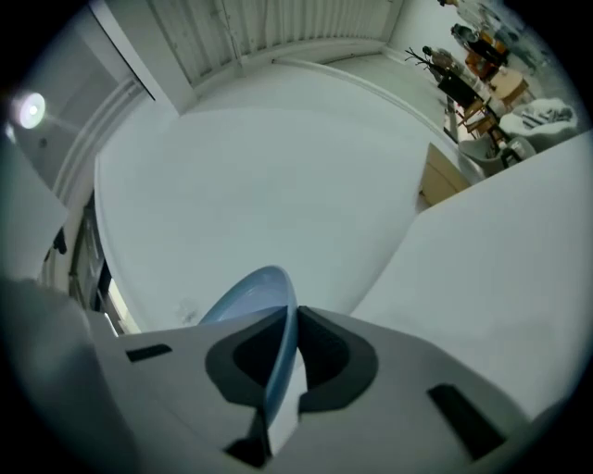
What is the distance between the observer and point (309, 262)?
1.714 ft

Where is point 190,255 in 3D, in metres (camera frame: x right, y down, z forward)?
(-0.475, 0.080, 0.519)

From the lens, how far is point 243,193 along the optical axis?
22.29 inches

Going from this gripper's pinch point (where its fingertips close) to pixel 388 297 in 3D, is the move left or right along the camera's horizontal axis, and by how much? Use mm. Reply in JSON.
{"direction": "right", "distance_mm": 238}

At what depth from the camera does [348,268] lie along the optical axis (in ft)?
1.71

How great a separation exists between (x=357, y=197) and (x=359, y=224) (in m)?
0.12

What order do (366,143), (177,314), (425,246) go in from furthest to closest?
(366,143), (177,314), (425,246)

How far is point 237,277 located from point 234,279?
0.56 inches

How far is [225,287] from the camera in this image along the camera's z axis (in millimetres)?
501

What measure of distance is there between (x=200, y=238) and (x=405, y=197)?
971 mm

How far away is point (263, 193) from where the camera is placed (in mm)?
566

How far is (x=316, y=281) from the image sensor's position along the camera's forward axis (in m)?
0.51

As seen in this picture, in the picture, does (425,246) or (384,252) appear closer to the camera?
(425,246)

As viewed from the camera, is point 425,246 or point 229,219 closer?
point 425,246

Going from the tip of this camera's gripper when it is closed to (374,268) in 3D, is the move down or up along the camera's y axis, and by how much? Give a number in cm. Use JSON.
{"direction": "down", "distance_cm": 7.1}

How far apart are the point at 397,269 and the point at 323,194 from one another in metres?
0.39

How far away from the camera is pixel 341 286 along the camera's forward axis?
50.9cm

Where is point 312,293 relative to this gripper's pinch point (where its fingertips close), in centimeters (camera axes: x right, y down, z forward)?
(6.0, 15.7, 39.8)

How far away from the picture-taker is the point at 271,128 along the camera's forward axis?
63.5 cm

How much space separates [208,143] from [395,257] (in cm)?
104.1

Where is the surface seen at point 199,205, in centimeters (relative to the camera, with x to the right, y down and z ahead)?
(-45.8, -15.2, 55.7)

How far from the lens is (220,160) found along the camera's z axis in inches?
23.51

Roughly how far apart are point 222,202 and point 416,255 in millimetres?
721

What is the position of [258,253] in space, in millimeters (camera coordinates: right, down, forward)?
(-158, 60, 525)

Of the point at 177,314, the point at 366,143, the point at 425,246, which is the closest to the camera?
the point at 425,246

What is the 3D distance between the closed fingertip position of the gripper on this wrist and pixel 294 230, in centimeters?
44.4

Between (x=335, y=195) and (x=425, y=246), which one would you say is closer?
(x=425, y=246)
